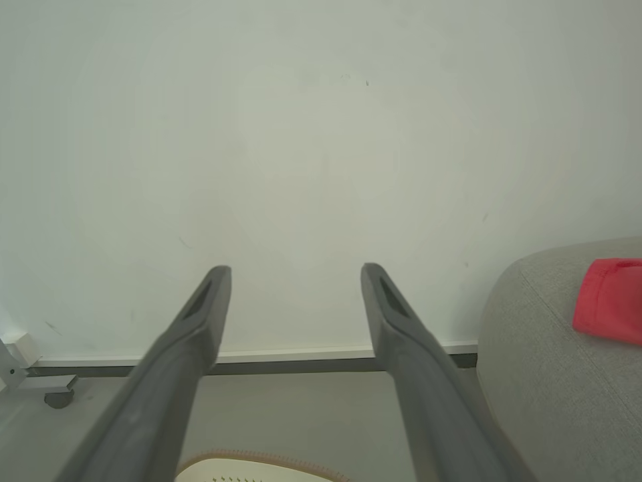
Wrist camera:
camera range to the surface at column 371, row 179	565 mm
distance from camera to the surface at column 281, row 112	544 mm
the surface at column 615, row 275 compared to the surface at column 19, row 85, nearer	The surface at column 615, row 275
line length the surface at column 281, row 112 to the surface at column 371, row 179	182 mm
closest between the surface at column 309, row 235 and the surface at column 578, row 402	The surface at column 578, row 402
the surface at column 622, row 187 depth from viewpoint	523 mm
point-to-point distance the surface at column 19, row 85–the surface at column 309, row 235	588 mm
